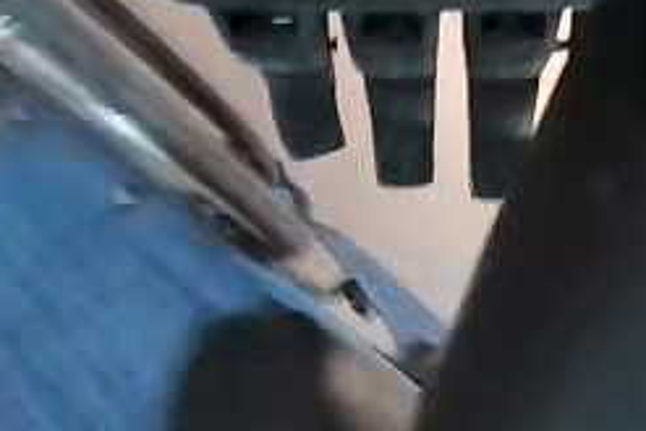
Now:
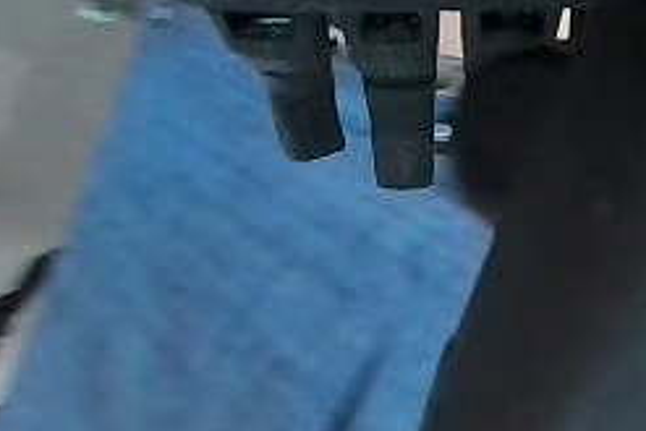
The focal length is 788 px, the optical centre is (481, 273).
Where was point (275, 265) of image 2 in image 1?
[42, 412]
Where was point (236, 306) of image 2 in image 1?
out of view
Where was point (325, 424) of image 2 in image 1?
out of view
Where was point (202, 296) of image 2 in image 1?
out of view
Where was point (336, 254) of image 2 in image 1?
[111, 417]
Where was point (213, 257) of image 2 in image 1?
out of view
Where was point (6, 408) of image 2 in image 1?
out of view
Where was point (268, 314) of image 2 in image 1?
out of view
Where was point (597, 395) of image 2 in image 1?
on the gripper
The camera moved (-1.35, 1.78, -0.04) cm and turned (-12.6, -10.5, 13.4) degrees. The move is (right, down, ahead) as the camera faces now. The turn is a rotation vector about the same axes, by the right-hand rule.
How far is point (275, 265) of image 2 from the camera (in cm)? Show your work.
In image 1: (42, 412)
Lens distortion: small
Without the rotation = (42, 412) rotated by (12.6, 10.5, -13.4) degrees = (242, 307)
Shift in y = 307 - 265 = 42 px
Pixels from centre = 307 - 273 = 34 px
Depth = (focal length × move down - pixels from centre × move ahead) / shift = (788 × 1.78 - 34 × (-0.04)) / 42 = (1402.64 - (-1.36)) / 42 = 1404 / 42 = 33.4 cm
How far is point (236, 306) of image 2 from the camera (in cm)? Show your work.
In image 1: out of view, so can't triangulate
Depth by eye ≈ 34.4 cm
